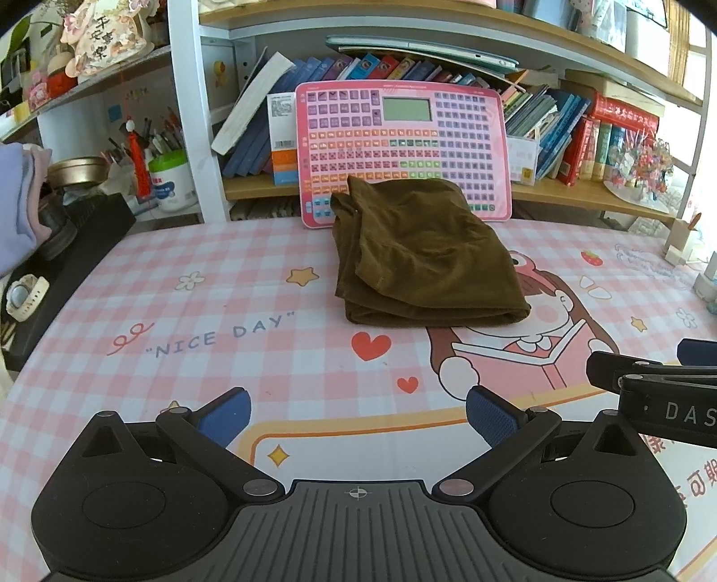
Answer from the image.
- Work out how far pixel (567,269) is from the camera's viewpoint. [cm] Answer in a sentence.
- Measured from the camera, pixel (567,269) is 37.3 cm away.
- From the bookshelf at (583,193), how far is the pink keyboard toy at (403,148) in cm? Answer in a sentence.
- The bookshelf at (583,193) and the pink keyboard toy at (403,148) sit about 36.5 cm from each other.
- Say how far the brown garment at (421,255) is from the pink checked table mat at (188,323). [cm] Answer in a sentence.
- The distance of the brown garment at (421,255) from the pink checked table mat at (188,323) is about 23.9 cm.
- what is the distance from camera to the bookshelf at (583,193) minus the distance to the pink keyboard toy at (403,148)
[cm] Answer in a sentence.
- The depth of the bookshelf at (583,193) exceeds that of the pink keyboard toy at (403,148) by 7.7 cm.
- Which is the more faraway one, pixel (253,153) or the brown garment at (421,255)? Answer in a sentence.
- Checking pixel (253,153) against the brown garment at (421,255), the farther from the camera turns out to be pixel (253,153).
